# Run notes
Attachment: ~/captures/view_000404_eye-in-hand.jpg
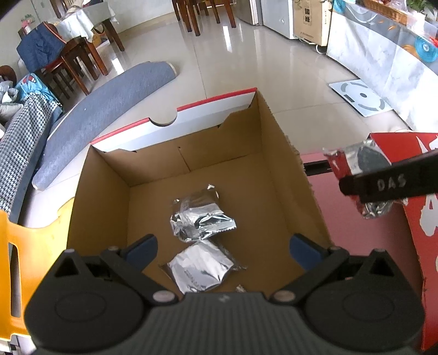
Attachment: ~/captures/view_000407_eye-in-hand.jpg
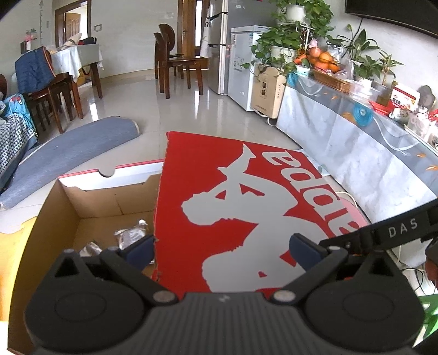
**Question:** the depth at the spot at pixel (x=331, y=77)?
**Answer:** The camera is 83.1 centimeters from the spot at pixel (x=331, y=77).

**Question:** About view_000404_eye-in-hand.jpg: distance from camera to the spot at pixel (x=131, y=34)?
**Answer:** Looks like 231.6 centimeters.

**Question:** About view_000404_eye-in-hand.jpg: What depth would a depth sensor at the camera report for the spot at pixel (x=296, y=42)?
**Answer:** It's 112.6 centimeters away.

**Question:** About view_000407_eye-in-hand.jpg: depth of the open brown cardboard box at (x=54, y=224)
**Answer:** Close to 28.8 centimeters.

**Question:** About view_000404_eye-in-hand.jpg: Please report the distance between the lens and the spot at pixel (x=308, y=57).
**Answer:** 97.4 centimeters from the camera.

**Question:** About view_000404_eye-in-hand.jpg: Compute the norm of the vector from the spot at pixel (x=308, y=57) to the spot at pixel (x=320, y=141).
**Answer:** Somewhere around 74.4 centimeters.

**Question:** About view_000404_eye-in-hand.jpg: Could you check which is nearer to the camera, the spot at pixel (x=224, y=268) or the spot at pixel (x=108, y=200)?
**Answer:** The spot at pixel (x=224, y=268), I think.

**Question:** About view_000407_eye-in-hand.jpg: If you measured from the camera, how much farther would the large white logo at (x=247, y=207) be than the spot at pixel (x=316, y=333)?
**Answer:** 15.4 centimeters behind.

